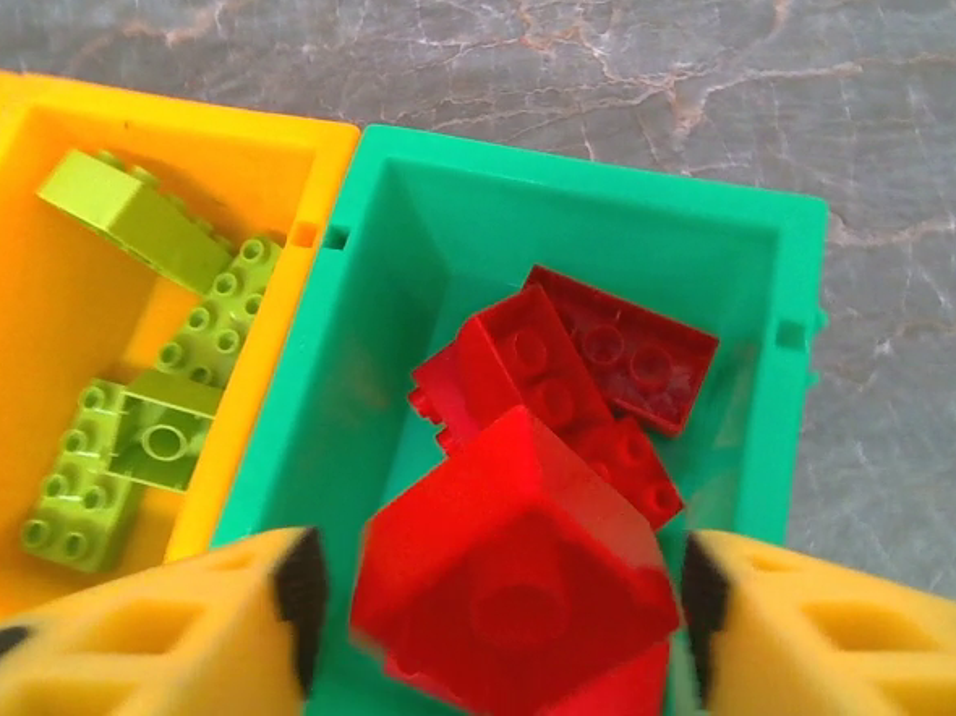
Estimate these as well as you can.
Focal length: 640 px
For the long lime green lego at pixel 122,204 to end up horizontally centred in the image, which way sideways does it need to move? right
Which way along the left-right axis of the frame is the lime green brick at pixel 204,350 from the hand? left
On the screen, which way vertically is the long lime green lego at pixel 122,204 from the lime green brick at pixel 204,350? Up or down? up
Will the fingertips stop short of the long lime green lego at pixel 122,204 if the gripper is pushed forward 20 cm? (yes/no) No.
